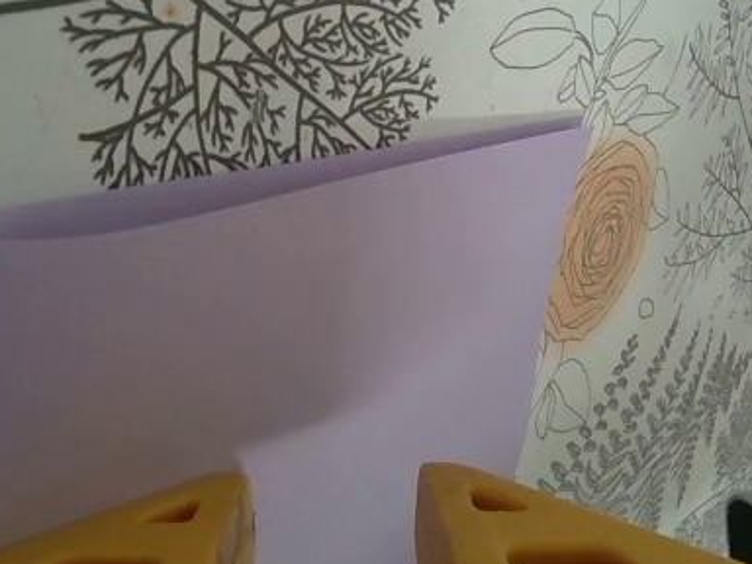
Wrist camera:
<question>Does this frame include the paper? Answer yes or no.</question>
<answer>yes</answer>
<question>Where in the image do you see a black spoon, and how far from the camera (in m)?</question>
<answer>I can't see the black spoon here.</answer>
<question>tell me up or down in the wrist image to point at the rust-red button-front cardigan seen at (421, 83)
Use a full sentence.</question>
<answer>I'd need a view that shows the rust-red button-front cardigan, and this one doesn't.</answer>
